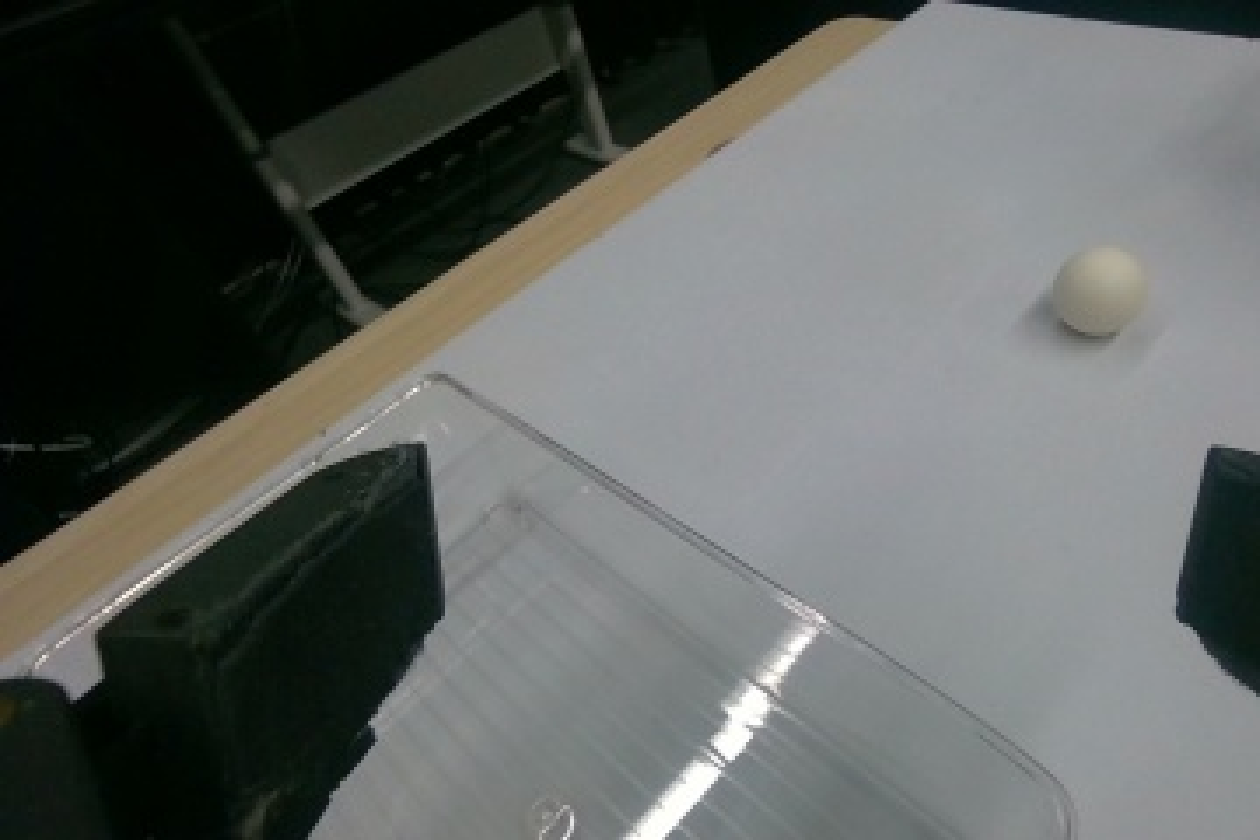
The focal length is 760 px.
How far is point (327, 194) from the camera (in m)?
1.734
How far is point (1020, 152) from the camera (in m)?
0.489
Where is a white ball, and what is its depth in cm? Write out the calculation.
Position in the image: (1100, 292)
Opposite edges: (1100, 250), (1100, 334)
Span in the image = 334 − 250 = 84 px
Real span ≈ 3.8 cm
Depth = focal length × real span ÷ span in the image = 760 × 3.8 ÷ 84 = 34.4 cm
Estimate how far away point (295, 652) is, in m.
0.062
